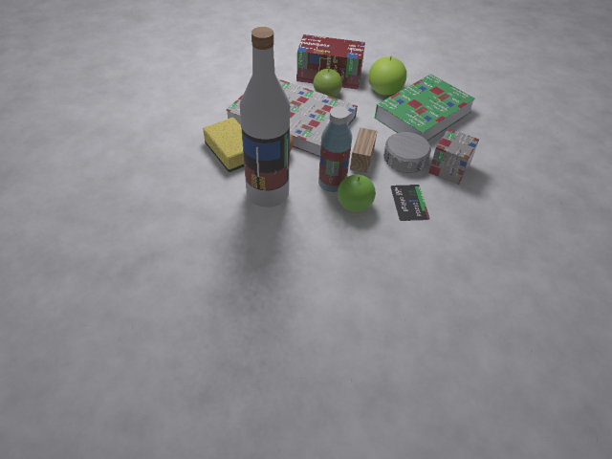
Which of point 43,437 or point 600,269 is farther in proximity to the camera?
point 600,269

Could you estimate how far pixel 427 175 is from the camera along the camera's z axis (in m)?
0.96

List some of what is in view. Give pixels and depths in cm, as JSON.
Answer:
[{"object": "card", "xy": [409, 203], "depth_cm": 90.6}, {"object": "can", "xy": [406, 152], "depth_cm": 94.3}]

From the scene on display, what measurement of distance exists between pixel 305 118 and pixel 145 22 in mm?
571

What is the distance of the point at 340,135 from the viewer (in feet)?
2.73

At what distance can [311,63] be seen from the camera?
1101mm

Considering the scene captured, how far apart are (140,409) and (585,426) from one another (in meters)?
0.57

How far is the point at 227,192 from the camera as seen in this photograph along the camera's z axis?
91.0 cm

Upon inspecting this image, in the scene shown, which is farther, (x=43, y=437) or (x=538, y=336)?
(x=538, y=336)

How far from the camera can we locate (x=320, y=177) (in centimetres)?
91.0

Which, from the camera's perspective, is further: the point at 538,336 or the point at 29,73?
the point at 29,73

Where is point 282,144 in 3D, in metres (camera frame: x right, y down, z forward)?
(-0.036, -0.132, 0.800)

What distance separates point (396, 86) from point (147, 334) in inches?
27.67

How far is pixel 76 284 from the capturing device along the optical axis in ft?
2.54

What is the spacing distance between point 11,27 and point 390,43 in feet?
3.03

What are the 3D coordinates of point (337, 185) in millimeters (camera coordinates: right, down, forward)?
(55, -78, 907)

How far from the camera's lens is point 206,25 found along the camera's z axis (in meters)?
1.29

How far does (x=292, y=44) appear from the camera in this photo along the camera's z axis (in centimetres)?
124.3
